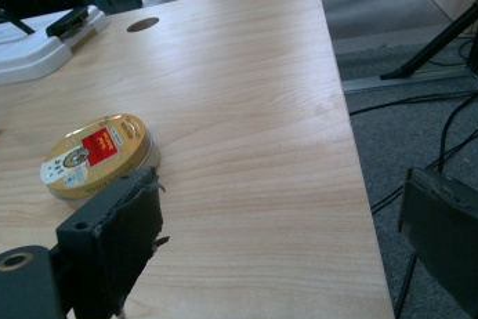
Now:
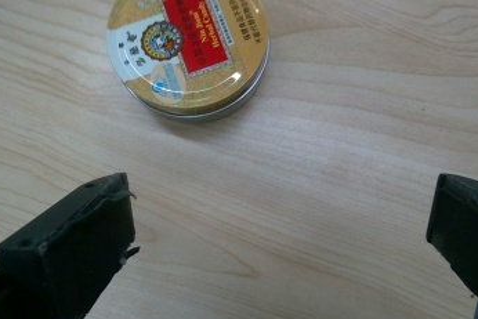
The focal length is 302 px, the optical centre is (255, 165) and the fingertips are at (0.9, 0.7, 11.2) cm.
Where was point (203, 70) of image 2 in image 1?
[101, 162]
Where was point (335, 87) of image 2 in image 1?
[211, 155]
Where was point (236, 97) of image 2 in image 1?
[126, 172]
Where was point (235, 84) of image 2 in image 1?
[121, 162]
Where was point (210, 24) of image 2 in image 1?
[109, 139]
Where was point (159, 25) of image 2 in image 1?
[76, 150]
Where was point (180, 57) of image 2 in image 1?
[86, 161]
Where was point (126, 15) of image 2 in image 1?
[57, 153]
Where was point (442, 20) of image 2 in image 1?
[278, 100]
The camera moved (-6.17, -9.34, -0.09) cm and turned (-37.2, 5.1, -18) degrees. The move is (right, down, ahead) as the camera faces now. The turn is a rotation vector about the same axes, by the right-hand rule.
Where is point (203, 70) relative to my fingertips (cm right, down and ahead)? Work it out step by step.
In image 1: (101, 162)
Lens distortion: small
Without the rotation = (101, 162) rotated by (37.2, -5.1, 18) degrees = (54, -158)
Parallax in y = -158 - 70 = -228 px
Pixels from centre = -158 - 165 = -323 px
Depth = (focal length * move down - pixels from centre * move ahead) / parallax = (302 * (-9.34) - (-323) * (-0.09)) / (-228) = (-2820.68 - 29.07) / (-228) = -2849.75 / (-228) = 12.5 cm
Right of the camera = (x - centre x) * depth / focal length = (203 - 255) * 12.5 / 302 = -2.2 cm
Down from the camera = (y - centre y) * depth / focal length = (70 - 165) * 12.5 / 302 = -3.9 cm
From the fingertips = (right, down, depth) - fingertips = (-2.2, -3.9, 12.5) - (0.9, 0.7, 11.2) = (-3.1, -4.6, 1.3) cm
Would closing now pinch that exact spot? no
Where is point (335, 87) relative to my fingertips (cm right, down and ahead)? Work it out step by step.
In image 1: (211, 155)
Lens distortion: small
Without the rotation = (211, 155) rotated by (37.2, -5.1, 18) degrees = (210, -105)
Parallax in y = -105 - 87 = -192 px
Pixels from centre = -105 - 165 = -270 px
Depth = (focal length * move down - pixels from centre * move ahead) / parallax = (302 * (-9.34) - (-270) * (-0.09)) / (-192) = (-2820.68 - 24.3) / (-192) = -2844.98 / (-192) = 14.8 cm
Right of the camera = (x - centre x) * depth / focal length = (335 - 255) * 14.8 / 302 = 3.9 cm
Down from the camera = (y - centre y) * depth / focal length = (87 - 165) * 14.8 / 302 = -3.8 cm
From the fingertips = (right, down, depth) - fingertips = (3.9, -3.8, 14.8) - (0.9, 0.7, 11.2) = (3.0, -4.5, 3.6) cm
Would closing now pinch that exact spot? no
